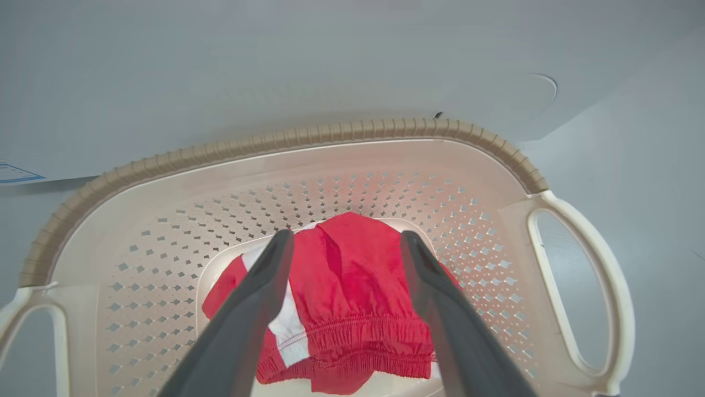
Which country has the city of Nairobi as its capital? Kenya
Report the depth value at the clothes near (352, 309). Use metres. 0.163 metres
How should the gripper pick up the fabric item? Pinch a raised fold and lift gently
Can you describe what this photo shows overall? A pale plastic basket with perforated sides and looped handles holds a red garment with a white stripe and ribbed edges. Two dark, blurry gripper fingers reach over it from the bottom of the view. Behind the basket is a plain, light grey-white surface.
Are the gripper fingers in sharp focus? No, they look blurry
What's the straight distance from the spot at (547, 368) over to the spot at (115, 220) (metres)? 0.263 metres
